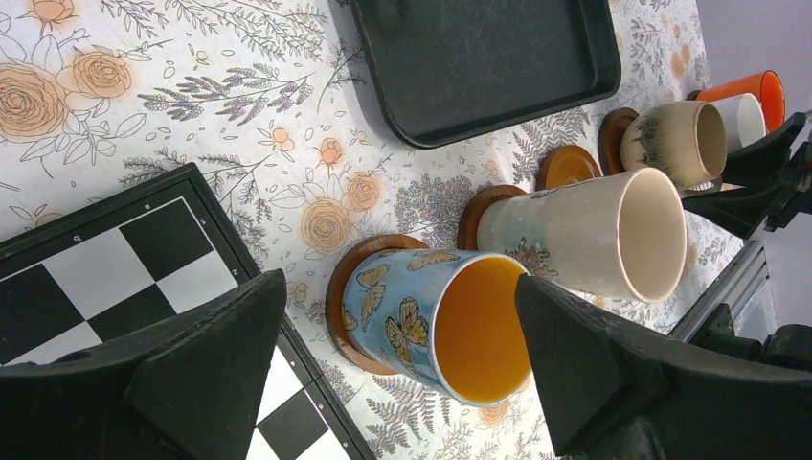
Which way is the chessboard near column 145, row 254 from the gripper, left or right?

left

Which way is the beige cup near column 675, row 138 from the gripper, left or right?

right

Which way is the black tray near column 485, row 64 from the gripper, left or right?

right

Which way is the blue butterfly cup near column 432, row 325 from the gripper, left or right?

right

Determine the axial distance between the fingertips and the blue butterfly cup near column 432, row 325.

about 1.5 cm

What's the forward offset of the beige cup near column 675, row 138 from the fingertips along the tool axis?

about 27.7 cm

